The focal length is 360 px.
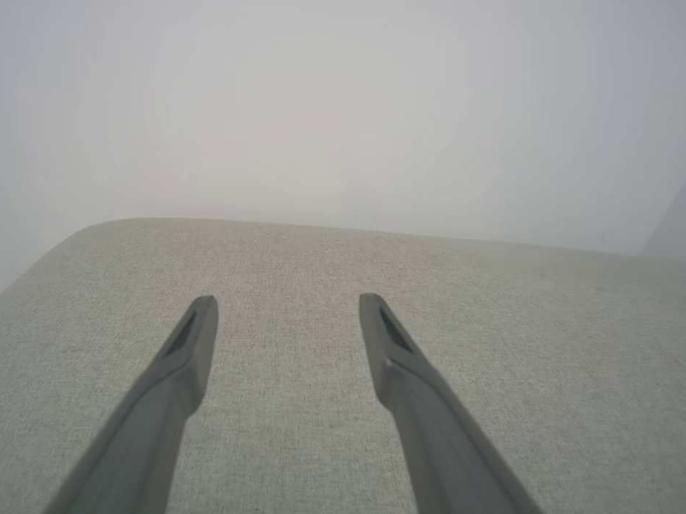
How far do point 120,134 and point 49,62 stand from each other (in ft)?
0.46

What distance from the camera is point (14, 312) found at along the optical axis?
27.0cm

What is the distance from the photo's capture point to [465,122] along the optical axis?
60.4 cm

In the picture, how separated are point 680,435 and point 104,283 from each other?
0.46 m

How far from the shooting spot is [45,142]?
1.736ft

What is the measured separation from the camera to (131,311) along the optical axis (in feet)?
0.93

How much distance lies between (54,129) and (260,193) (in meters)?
0.36

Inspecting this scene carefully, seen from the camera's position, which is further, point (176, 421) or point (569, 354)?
point (569, 354)

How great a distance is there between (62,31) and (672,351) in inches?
31.36

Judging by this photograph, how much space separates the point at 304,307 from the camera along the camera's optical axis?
316 millimetres

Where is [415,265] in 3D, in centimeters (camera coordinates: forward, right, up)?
(39.8, 7.6, -1.0)

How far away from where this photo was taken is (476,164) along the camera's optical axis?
0.65 meters

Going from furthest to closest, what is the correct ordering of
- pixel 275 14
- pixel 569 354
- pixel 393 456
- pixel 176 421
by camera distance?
pixel 275 14 → pixel 569 354 → pixel 393 456 → pixel 176 421

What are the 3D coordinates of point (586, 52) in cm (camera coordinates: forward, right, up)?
(56.6, 36.5, 30.7)

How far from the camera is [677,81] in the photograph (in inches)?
23.93

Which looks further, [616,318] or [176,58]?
[176,58]

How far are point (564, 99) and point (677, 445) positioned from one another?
528mm

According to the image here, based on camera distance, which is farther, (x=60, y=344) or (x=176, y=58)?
(x=176, y=58)

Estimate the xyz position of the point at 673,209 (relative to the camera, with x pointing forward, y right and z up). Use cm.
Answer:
(74.3, 62.7, 9.2)

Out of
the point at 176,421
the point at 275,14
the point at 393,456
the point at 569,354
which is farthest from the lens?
the point at 275,14

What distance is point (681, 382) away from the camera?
0.976ft

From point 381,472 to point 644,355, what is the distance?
0.25 metres

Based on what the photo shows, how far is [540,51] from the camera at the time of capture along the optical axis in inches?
21.93
